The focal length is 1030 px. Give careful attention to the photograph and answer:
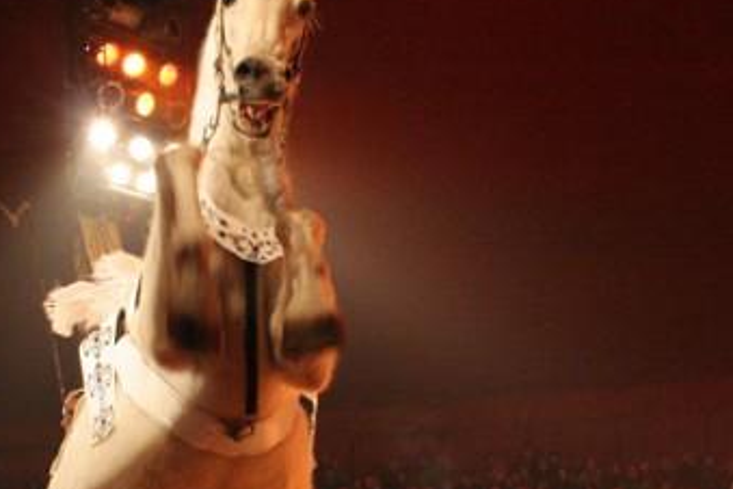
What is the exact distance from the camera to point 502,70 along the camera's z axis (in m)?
10.0

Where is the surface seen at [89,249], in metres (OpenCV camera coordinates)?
(-0.88, 0.01, 3.23)

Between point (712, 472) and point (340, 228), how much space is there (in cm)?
567

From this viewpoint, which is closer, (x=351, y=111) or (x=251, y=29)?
(x=251, y=29)

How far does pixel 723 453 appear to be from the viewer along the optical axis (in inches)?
577

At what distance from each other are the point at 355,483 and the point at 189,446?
10.8 metres

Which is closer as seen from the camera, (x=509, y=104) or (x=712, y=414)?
(x=509, y=104)

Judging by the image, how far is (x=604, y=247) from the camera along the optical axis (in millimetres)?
13527

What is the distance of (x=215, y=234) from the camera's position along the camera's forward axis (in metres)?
2.10

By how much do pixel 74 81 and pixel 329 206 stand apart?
718cm

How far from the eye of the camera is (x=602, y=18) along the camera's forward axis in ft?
30.8

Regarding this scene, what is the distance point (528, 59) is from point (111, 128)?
6.20m

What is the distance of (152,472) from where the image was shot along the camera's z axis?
2176mm

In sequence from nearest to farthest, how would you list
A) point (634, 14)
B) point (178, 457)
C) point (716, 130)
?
point (178, 457), point (634, 14), point (716, 130)

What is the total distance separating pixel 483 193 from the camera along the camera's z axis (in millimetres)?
12247

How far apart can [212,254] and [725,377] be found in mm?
14081

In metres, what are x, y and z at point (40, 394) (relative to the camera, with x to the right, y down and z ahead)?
(-4.05, 1.86, 12.37)

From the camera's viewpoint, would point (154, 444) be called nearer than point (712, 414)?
Yes

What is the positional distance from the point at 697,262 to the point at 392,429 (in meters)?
4.61

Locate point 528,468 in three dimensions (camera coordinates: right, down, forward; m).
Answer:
(2.10, 2.92, 13.56)

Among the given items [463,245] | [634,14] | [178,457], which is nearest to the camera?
[178,457]

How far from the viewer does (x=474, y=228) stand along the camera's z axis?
42.3ft

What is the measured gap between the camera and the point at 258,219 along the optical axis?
2.17m
